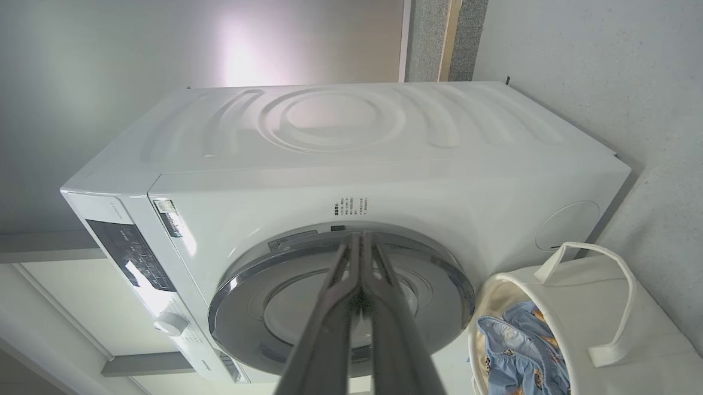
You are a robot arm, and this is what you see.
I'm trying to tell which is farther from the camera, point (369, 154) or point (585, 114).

point (585, 114)

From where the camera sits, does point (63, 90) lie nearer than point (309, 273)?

no

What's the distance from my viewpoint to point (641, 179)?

43.2 cm

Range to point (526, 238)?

49.1 cm

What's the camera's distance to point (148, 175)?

43.0 cm

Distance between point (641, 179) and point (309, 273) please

54.6 cm

